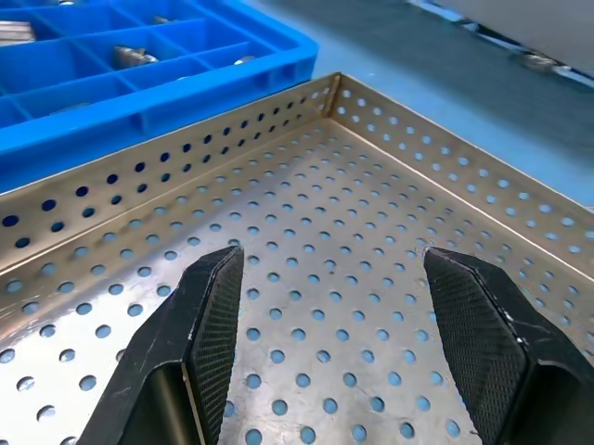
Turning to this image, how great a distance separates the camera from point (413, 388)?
160 millimetres

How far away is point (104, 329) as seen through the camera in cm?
15.4

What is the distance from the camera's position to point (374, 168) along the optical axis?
0.270 meters

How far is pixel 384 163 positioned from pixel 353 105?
0.053 metres

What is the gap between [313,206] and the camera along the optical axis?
0.755 ft

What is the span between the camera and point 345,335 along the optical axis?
174 mm

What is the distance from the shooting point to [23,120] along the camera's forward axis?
0.587 ft

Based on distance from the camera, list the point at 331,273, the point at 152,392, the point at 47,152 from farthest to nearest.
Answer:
the point at 331,273 > the point at 47,152 > the point at 152,392

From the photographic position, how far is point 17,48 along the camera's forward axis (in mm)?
216

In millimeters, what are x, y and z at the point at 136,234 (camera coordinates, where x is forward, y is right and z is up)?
(190, -81, -6)

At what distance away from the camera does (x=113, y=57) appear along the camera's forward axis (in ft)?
0.837

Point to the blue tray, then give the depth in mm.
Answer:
[185,83], 190 mm

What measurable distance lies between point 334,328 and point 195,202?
4.18 inches

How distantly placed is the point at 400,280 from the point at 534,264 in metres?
0.100

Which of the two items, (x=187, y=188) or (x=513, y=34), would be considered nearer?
(x=187, y=188)

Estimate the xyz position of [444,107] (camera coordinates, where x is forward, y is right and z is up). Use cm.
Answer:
(34.6, 14.5, 11.1)

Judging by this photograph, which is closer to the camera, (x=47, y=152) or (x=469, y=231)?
(x=47, y=152)

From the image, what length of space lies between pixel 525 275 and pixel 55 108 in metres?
0.292
